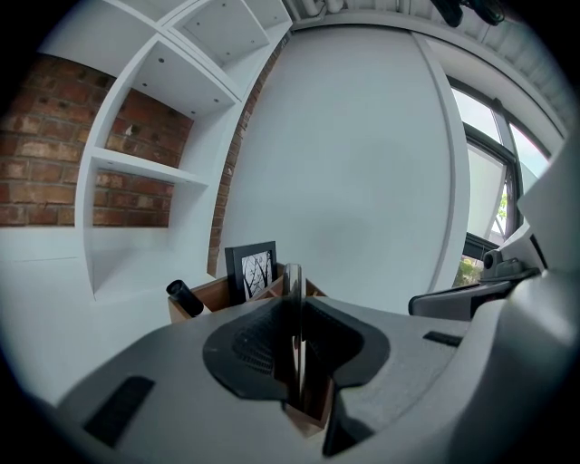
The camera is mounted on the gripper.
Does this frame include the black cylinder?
yes
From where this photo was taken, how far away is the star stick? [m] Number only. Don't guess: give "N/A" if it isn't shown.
N/A
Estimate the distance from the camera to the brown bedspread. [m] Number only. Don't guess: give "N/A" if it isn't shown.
N/A
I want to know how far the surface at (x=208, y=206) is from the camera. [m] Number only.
0.320
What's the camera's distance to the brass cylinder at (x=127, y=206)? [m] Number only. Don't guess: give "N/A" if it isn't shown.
N/A
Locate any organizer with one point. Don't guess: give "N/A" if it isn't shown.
(x=210, y=295)
